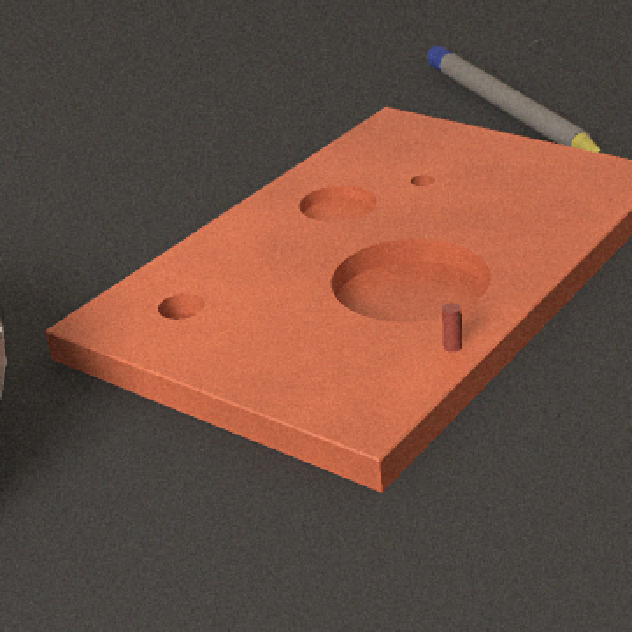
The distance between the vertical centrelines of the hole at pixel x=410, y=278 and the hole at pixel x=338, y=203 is 2.1 inches.
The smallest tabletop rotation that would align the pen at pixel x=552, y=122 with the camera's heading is 22°.
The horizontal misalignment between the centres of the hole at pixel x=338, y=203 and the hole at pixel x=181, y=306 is 2.8 inches.
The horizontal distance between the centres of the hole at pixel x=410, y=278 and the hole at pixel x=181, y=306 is 2.6 inches.
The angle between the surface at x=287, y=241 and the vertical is 90°.
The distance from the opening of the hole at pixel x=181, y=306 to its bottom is 0.3 inches.
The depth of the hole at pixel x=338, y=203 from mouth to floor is 0.2 inches.
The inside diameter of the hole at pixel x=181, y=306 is 0.5 inches.
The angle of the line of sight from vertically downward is 57°.
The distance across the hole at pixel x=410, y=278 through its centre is 1.8 inches.
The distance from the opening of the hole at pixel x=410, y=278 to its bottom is 0.3 inches.
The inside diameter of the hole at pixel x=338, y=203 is 1.0 inches.
